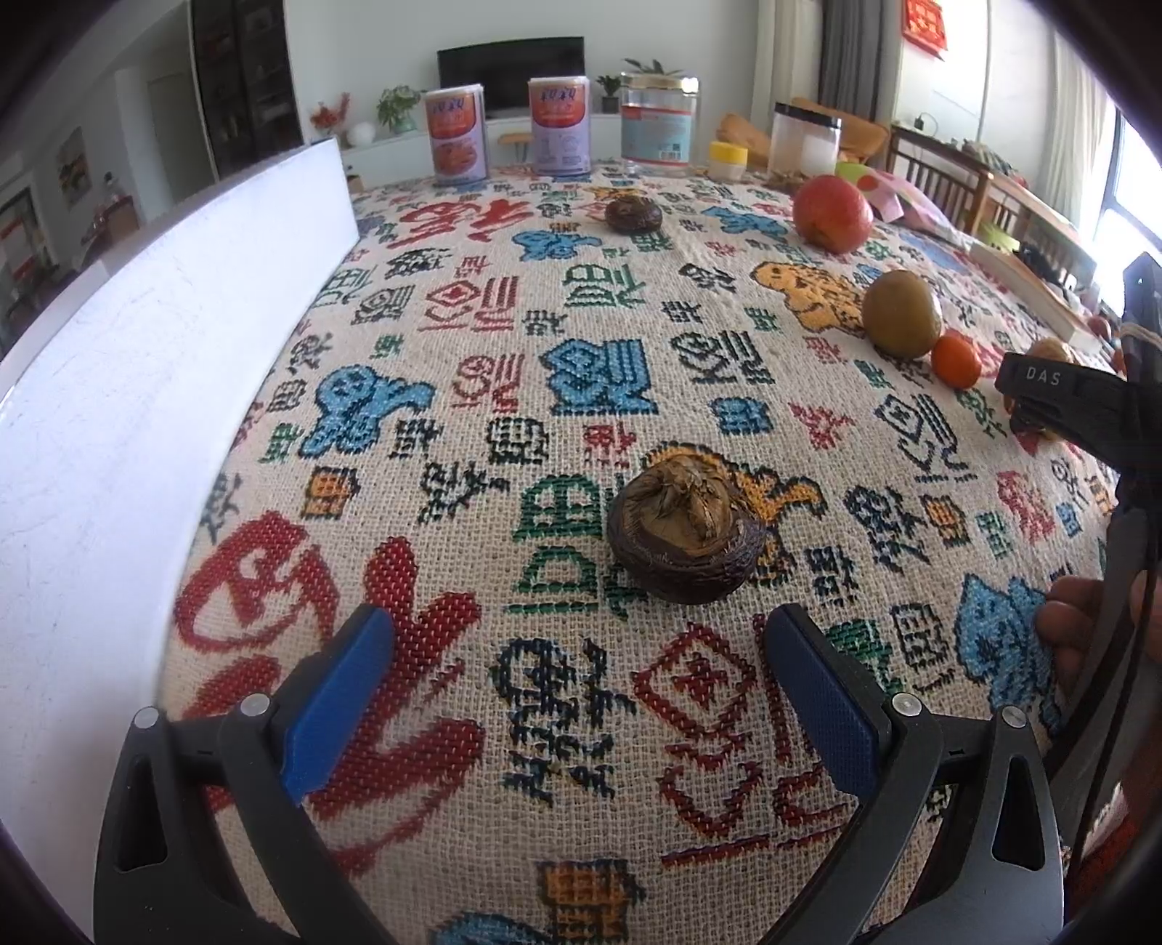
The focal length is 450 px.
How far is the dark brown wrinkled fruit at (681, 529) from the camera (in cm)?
11.1
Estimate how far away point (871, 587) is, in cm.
11.4
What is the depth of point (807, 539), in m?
0.125
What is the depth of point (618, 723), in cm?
9.6
